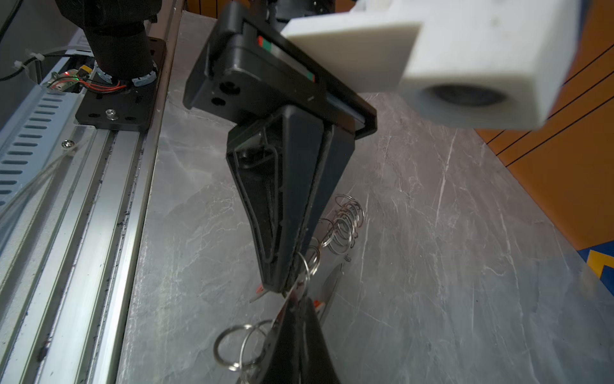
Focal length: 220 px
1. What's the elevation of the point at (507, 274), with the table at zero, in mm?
0
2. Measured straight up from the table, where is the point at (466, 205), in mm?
0
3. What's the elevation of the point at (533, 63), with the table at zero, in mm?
222
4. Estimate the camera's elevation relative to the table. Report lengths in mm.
229
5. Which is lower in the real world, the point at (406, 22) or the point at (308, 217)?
point at (308, 217)
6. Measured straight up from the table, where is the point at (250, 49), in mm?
190
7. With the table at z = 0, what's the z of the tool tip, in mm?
127
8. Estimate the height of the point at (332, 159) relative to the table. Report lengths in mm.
158
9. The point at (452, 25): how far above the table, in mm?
220
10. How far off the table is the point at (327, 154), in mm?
160
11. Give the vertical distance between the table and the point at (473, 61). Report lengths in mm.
217
